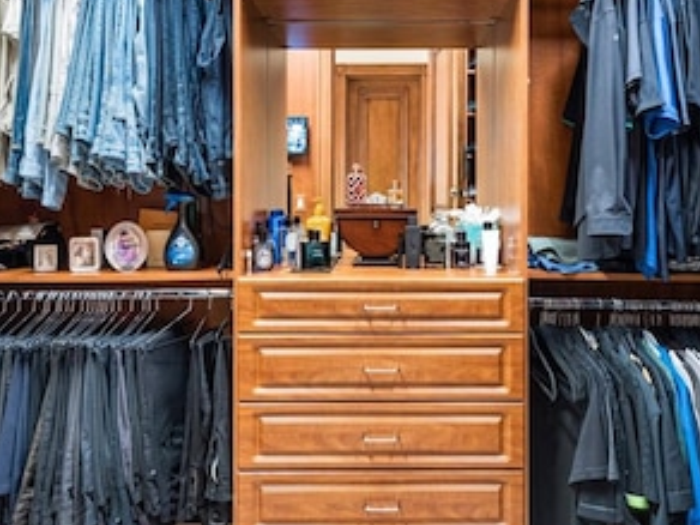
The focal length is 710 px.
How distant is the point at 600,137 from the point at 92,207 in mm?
1625

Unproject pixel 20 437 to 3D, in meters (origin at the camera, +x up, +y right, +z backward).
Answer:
(-0.47, -0.90, -2.05)

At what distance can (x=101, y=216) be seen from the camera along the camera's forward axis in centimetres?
239

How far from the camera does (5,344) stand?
206 cm

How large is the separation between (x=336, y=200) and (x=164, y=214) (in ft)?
1.87

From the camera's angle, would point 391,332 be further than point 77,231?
No

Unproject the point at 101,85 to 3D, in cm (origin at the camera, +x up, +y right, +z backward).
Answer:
(50, -69, -196)

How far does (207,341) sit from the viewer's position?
2099 millimetres

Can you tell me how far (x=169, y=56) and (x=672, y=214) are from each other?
4.84ft

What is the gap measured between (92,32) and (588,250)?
5.04 feet

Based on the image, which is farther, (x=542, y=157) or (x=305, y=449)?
(x=542, y=157)

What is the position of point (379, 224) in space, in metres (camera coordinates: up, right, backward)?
(0.12, 0.09, -2.10)

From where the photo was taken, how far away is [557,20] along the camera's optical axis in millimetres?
2272

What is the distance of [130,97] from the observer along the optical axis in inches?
76.4

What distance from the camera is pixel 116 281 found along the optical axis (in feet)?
7.07

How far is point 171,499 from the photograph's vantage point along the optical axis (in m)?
2.08

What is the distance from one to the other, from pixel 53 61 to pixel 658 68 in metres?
1.66

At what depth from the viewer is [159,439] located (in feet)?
6.77

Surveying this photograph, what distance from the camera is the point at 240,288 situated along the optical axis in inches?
75.5

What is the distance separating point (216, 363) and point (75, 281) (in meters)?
0.50

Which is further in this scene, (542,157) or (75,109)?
(542,157)
